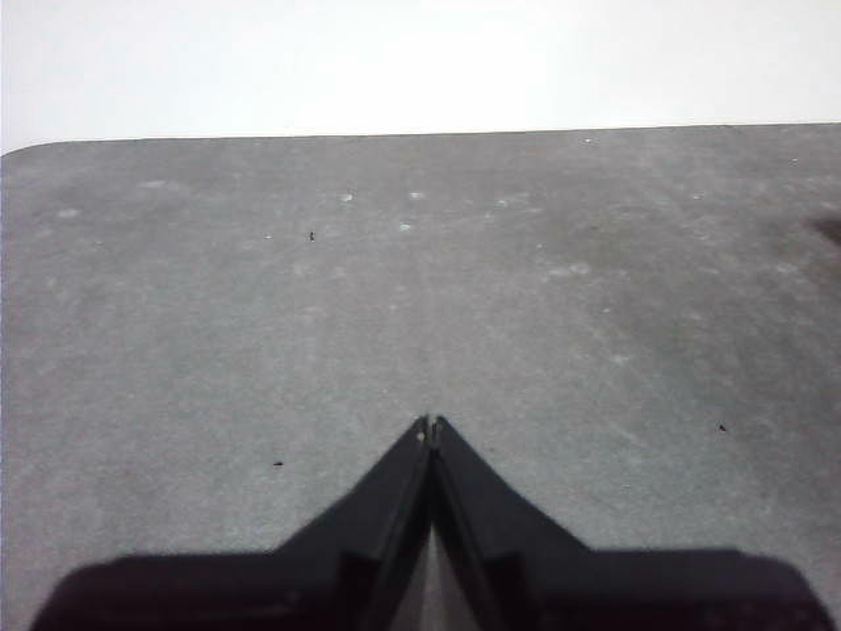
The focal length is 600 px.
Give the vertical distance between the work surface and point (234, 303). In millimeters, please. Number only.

0

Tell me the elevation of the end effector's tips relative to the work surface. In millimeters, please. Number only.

115

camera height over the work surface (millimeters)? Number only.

210

